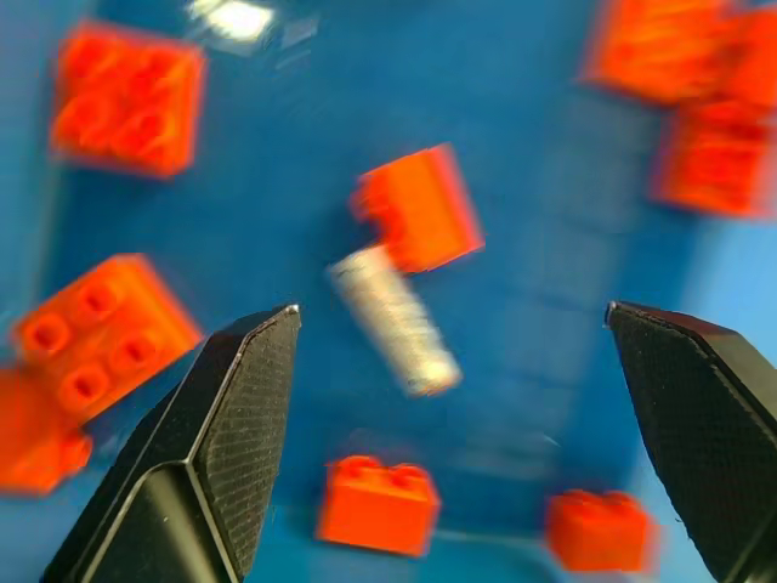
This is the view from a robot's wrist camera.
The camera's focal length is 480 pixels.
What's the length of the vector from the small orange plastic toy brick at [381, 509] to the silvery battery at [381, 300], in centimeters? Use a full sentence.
The direct distance between the small orange plastic toy brick at [381, 509] and the silvery battery at [381, 300] works out to 6.0 cm.

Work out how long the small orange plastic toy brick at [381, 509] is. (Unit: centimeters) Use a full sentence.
The length of the small orange plastic toy brick at [381, 509] is about 3.3 cm.

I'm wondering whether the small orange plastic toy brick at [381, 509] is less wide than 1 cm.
no

